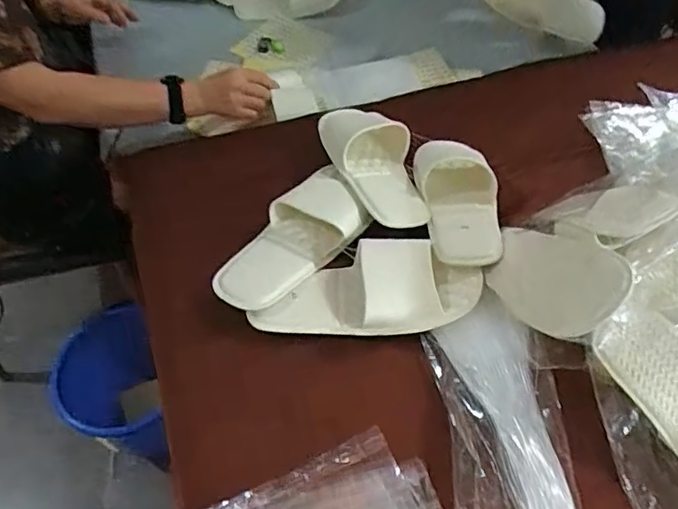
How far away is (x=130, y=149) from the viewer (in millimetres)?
930

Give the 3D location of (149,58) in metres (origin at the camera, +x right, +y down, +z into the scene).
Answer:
(-0.396, -0.410, 1.190)

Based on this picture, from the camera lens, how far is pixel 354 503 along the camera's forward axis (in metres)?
0.52

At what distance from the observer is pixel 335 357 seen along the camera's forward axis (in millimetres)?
644

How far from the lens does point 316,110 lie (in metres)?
0.88

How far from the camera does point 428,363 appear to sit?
609mm

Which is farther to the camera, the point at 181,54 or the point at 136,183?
the point at 181,54

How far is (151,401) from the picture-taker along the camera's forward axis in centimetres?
130.7

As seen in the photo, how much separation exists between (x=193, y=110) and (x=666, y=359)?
78.2 centimetres

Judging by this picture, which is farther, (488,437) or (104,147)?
(104,147)

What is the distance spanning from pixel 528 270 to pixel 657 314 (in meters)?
0.13

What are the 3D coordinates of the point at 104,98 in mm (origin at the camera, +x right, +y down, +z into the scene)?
(-360, -239, 876)

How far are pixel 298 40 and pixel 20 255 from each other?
68.1 centimetres

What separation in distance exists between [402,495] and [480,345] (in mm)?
179

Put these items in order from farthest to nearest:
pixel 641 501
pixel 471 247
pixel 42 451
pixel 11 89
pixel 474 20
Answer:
pixel 42 451, pixel 474 20, pixel 11 89, pixel 471 247, pixel 641 501

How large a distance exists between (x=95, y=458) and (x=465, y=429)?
111.2 cm

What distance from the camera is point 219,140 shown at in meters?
0.90

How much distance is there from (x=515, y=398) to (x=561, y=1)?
84.9 centimetres

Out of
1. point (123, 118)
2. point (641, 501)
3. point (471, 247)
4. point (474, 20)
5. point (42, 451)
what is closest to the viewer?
point (641, 501)

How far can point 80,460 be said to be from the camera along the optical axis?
135.2 cm

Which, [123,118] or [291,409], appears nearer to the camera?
[291,409]

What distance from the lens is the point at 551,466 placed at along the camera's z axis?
52.6 centimetres

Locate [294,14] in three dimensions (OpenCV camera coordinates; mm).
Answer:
(-92, -503, 1181)
